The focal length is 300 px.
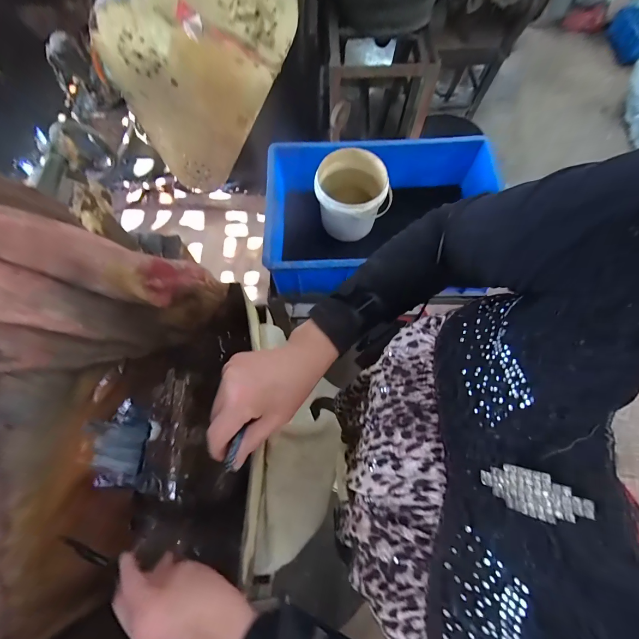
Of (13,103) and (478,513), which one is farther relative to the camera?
(13,103)

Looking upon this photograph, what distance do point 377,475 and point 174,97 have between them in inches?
49.80

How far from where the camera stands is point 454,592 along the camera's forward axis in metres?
0.17

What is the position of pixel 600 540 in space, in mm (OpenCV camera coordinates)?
(120, 94, 129)

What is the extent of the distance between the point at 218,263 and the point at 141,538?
1183 millimetres

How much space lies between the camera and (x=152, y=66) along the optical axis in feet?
3.00

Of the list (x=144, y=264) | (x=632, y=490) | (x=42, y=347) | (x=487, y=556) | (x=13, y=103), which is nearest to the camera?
(x=632, y=490)

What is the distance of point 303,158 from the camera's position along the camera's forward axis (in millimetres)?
707

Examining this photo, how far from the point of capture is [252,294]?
1427mm

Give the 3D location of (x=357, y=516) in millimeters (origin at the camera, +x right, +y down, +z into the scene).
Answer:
(27, 141, 217)

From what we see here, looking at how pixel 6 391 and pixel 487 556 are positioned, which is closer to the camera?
pixel 487 556

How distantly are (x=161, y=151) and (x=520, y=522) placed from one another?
59.58 inches

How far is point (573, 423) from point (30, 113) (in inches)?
100.45

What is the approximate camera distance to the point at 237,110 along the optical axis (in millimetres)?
1035

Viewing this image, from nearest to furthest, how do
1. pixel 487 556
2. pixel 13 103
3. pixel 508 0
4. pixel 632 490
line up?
pixel 632 490
pixel 487 556
pixel 508 0
pixel 13 103

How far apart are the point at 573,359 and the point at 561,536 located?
8.6 centimetres

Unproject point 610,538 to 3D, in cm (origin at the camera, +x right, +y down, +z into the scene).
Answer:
(12.2, 9.2, 12.7)

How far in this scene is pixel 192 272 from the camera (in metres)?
0.52

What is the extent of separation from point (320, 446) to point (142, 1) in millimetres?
1168

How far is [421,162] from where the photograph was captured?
0.75m

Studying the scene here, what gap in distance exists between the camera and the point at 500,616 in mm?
153

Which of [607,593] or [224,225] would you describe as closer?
[607,593]

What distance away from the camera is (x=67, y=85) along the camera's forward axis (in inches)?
53.66
